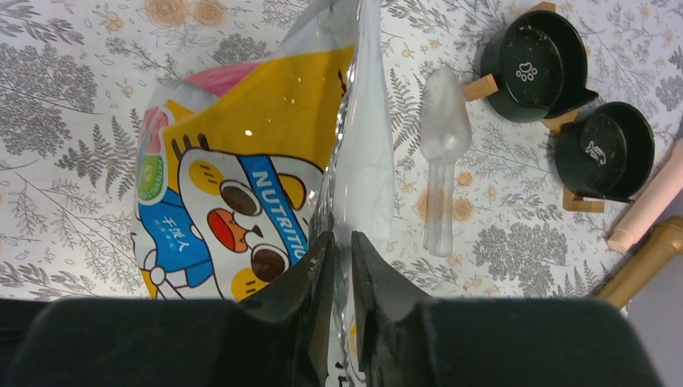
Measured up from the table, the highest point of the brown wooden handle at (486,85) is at 48 millimetres.
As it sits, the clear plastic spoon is 34 millimetres tall.
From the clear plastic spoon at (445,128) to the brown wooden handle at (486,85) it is 66 millimetres.
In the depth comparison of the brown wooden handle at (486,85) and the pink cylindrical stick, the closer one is the brown wooden handle.
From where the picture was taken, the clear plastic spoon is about 416 millimetres away.
